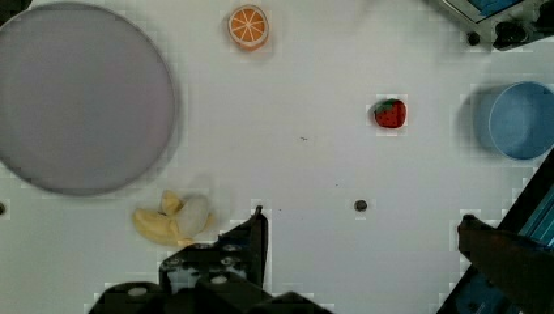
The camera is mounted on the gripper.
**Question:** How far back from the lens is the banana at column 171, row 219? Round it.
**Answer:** Approximately 49 cm.

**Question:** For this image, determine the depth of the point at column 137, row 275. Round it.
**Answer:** Approximately 52 cm.

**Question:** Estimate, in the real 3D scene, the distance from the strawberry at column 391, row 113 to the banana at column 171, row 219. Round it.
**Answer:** Approximately 30 cm.

